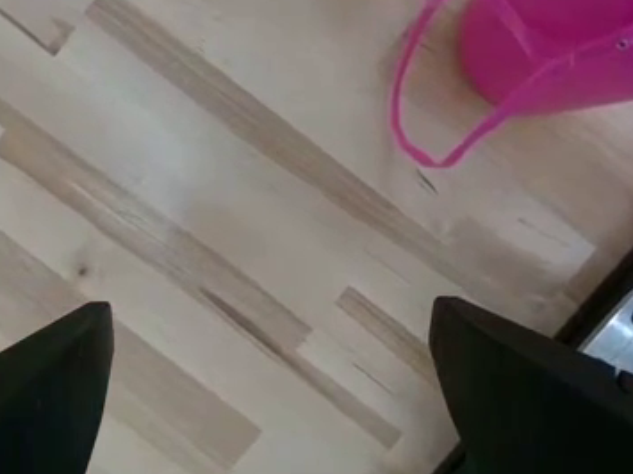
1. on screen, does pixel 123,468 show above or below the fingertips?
Below
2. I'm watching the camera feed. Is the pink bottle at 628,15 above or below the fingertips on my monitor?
Above
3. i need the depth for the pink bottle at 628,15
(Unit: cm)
15.0 cm
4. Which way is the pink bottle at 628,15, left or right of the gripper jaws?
Right
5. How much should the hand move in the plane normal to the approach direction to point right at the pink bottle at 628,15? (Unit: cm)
9.2 cm right / 5.6 cm up
